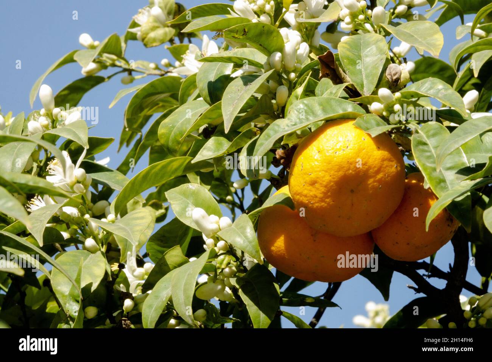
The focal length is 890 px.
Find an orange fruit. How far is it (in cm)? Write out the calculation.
Position in the image: (347, 178)
Edges: (290, 166), (403, 191)
Apparent size = sqrt((403 - 290)^2 + (191 - 166)^2) = 116 px
Real size ≈ 6.8 cm
Distance = focal length * real size / apparent size = 890 * 6.8 / 116 = 52.2 cm
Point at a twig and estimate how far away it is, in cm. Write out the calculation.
Position in the image: (327, 297)
Edges: (311, 327), (336, 281)
Apparent size = sqrt((336 - 311)^2 + (327 - 281)^2) = 52 px
Real size ≈ 4.2 cm
Distance = focal length * real size / apparent size = 890 * 4.2 / 52 = 71.9 cm
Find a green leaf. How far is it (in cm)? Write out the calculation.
Position in the image: (306, 118)
Edges: (256, 142), (351, 101)
Apparent size = sqrt((351 - 256)^2 + (142 - 101)^2) = 103 px
Real size ≈ 6.2 cm
Distance = focal length * real size / apparent size = 890 * 6.2 / 103 = 53.6 cm
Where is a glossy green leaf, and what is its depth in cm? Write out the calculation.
Position in the image: (149, 180)
Edges: (111, 205), (188, 157)
Apparent size = sqrt((188 - 111)^2 + (205 - 157)^2) = 91 px
Real size ≈ 6.2 cm
Distance = focal length * real size / apparent size = 890 * 6.2 / 91 = 60.6 cm
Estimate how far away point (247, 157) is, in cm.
56.1
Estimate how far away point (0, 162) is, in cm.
60.6
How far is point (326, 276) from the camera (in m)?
0.565
